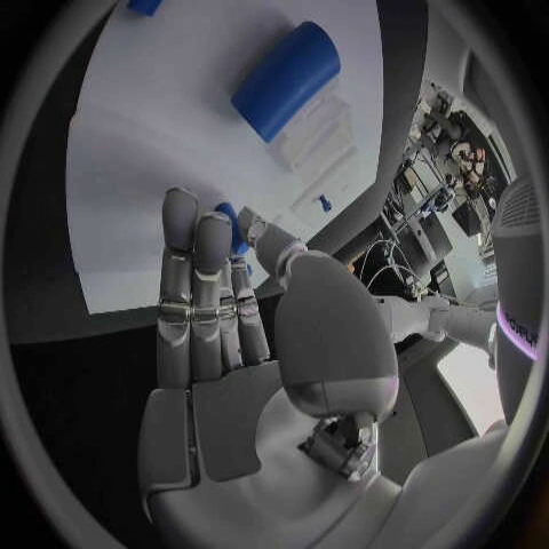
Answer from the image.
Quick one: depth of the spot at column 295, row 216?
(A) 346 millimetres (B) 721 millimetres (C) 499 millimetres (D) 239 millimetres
D
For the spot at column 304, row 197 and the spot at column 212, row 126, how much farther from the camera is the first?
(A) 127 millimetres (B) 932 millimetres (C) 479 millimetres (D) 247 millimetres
A
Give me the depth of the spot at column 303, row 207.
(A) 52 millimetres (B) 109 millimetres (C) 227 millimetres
C
